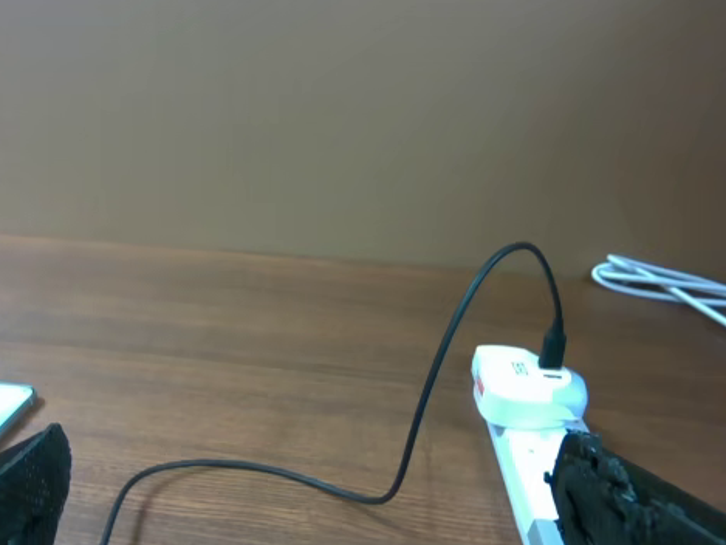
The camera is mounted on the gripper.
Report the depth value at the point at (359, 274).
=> About 0.607 metres.
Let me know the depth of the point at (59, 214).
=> The camera is 0.610 metres from the point at (59, 214).
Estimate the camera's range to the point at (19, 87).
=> Its depth is about 0.543 metres.
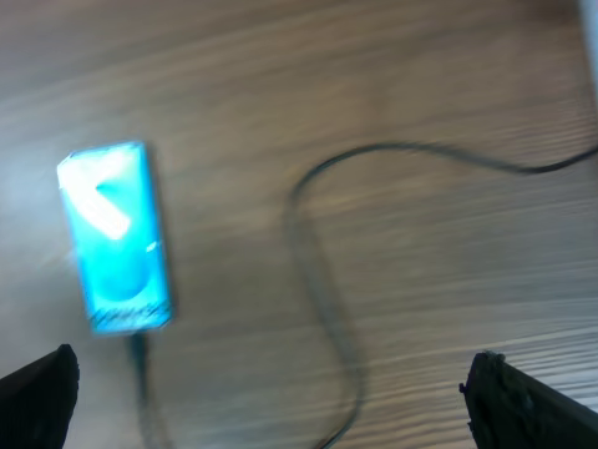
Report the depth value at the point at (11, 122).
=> About 0.323 metres.
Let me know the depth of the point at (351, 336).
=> The camera is 0.314 metres from the point at (351, 336).
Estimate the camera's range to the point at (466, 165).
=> Its depth is about 0.304 metres.
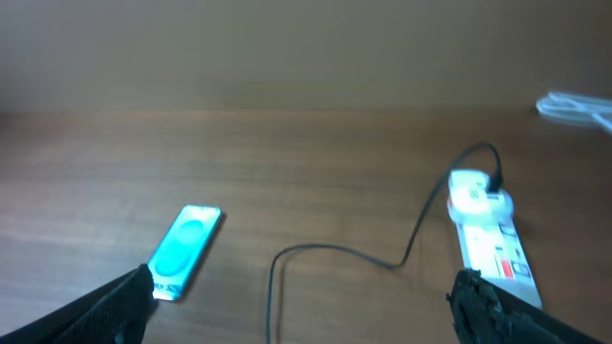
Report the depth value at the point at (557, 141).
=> About 0.525 metres.
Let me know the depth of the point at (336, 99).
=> The camera is 0.662 metres from the point at (336, 99).
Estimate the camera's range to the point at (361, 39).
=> Its depth is about 0.570 metres.
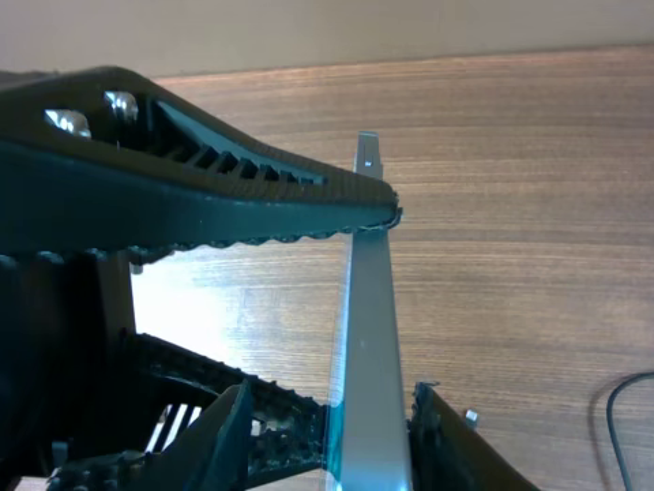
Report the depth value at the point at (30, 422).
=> About 0.103 metres.
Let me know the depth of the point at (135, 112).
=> The camera is 0.101 metres from the point at (135, 112).
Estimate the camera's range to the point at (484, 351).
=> Its depth is about 0.393 metres.
